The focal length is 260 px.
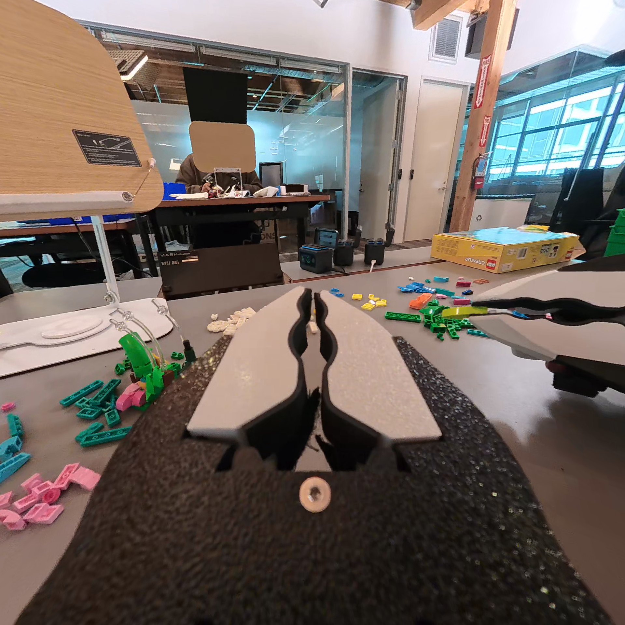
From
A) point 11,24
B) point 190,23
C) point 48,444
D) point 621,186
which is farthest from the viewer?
point 190,23

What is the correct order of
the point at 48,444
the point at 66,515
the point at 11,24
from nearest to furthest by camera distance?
the point at 66,515
the point at 48,444
the point at 11,24

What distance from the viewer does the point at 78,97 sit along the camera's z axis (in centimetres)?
32.7

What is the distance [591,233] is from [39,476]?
2.231 metres

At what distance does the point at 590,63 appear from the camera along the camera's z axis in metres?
3.516

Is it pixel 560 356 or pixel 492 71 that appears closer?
pixel 560 356

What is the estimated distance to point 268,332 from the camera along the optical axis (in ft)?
0.318

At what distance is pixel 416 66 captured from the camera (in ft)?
12.282

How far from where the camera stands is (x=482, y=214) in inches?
158.89

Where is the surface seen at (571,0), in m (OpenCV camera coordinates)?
(3.081, -3.712, 3.116)

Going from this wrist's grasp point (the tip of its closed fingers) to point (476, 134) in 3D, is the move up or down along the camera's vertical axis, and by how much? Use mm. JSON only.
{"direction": "up", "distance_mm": 2069}

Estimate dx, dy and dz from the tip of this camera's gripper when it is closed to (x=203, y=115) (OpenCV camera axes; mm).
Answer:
(-552, -991, 1188)

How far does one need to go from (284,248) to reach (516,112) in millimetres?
4612

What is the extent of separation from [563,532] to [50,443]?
332mm

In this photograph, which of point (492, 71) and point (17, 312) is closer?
point (17, 312)

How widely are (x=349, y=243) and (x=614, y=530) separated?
57.2 cm

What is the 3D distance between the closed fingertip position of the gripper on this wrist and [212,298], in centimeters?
36.6

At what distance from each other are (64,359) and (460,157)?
19.364 ft

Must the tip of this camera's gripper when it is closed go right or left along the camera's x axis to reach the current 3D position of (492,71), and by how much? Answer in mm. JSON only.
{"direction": "right", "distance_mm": 1936}

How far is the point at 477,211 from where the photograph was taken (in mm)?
4064

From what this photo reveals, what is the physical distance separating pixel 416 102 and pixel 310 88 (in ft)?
5.328

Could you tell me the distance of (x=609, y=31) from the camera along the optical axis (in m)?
3.171

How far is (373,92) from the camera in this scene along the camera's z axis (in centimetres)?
417.9

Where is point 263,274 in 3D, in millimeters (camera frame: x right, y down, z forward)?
(-112, -86, 603)

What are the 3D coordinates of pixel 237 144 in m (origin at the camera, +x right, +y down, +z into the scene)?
(-0.418, -0.936, 1.459)

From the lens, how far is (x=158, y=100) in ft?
10.305

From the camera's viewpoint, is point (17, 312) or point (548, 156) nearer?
point (17, 312)
